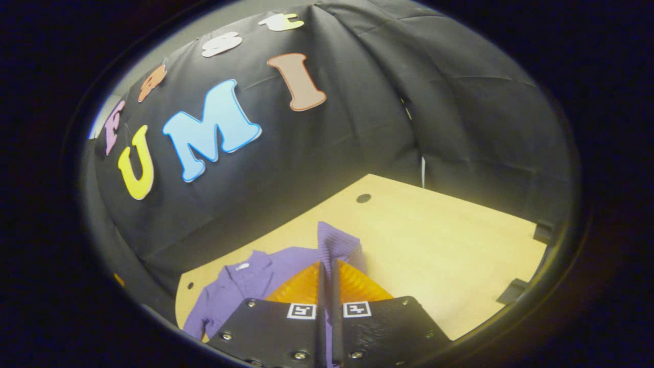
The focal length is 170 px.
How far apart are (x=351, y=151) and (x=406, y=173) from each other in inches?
11.76

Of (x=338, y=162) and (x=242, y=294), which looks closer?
(x=242, y=294)

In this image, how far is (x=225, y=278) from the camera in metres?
0.366

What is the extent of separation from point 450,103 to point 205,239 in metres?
1.121

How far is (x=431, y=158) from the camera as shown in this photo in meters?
0.624

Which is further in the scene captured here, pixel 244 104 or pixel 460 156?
pixel 460 156

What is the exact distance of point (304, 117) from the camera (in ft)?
1.735

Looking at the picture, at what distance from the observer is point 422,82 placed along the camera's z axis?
0.422m

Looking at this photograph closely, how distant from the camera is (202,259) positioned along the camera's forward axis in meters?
0.481

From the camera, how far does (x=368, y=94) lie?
55.2 centimetres

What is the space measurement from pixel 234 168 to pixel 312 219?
334mm

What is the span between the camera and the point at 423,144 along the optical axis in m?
0.623

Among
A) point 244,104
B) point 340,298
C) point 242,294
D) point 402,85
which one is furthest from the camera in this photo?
point 402,85

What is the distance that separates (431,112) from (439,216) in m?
0.467

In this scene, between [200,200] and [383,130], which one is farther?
[383,130]

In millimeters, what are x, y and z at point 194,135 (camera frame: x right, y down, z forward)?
(-462, -205, 391)

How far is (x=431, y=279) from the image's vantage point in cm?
20.8

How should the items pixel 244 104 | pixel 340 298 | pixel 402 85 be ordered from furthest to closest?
pixel 402 85 → pixel 244 104 → pixel 340 298

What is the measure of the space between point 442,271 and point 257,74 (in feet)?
2.688

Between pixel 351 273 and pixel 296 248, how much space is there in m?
0.345

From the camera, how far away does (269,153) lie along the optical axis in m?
0.512

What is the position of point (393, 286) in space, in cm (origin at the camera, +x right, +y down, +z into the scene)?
(12.1, 20.8, 23.5)

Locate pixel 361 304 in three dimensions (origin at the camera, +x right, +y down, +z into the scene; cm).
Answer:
(1.8, 7.0, 6.4)
